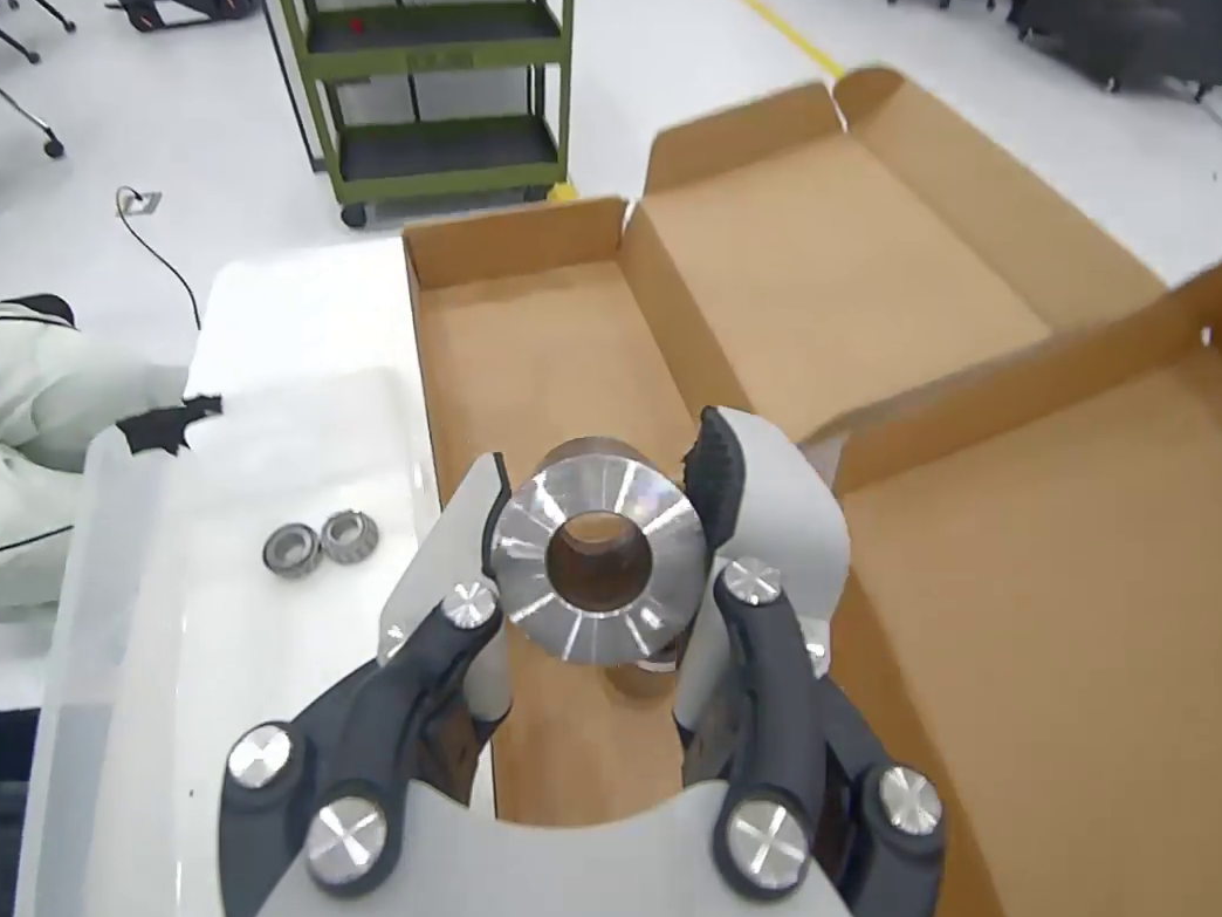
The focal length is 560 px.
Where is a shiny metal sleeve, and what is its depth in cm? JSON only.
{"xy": [649, 520], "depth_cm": 10.6}
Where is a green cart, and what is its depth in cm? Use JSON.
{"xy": [439, 36], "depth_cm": 130.4}
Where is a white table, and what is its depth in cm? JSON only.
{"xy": [299, 309], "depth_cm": 54.0}
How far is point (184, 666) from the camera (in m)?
0.352
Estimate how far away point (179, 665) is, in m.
0.353
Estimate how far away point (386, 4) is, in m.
1.427
